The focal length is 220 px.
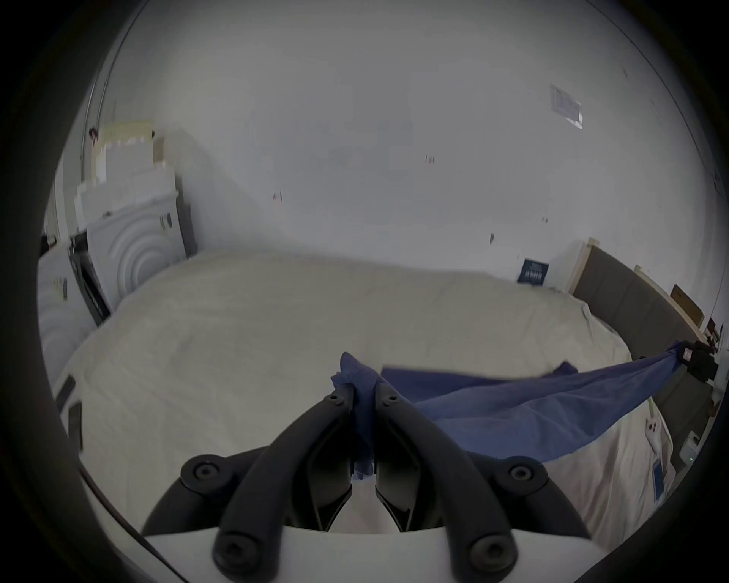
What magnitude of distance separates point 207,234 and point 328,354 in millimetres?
1110

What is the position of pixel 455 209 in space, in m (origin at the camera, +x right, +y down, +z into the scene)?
(0.375, -0.345, 0.809)

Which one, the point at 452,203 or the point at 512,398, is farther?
the point at 452,203

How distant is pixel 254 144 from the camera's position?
0.746 meters

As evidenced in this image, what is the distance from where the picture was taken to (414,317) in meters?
0.584

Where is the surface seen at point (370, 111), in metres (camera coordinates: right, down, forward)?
(0.022, -0.708, 0.651)

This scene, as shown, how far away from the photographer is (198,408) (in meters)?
0.279

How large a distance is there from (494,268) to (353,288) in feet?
2.293

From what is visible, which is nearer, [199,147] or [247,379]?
[247,379]

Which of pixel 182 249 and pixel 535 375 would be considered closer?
pixel 535 375

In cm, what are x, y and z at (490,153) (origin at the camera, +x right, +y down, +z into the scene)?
(51.3, -56.9, 66.2)

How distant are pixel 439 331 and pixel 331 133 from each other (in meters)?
0.835

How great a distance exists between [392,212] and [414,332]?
1.779 feet

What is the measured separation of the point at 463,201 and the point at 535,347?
623 millimetres

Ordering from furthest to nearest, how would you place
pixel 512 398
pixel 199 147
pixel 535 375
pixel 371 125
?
pixel 199 147
pixel 371 125
pixel 535 375
pixel 512 398

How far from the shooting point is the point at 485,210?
0.788m

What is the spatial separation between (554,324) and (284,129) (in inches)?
51.98

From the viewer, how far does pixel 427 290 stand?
0.725 metres

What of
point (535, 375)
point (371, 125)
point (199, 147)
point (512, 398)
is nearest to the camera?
point (512, 398)

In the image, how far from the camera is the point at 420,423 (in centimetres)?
7.1

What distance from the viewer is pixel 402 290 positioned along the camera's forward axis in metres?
0.706

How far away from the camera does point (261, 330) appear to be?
18.96 inches

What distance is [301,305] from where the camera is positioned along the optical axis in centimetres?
58.9
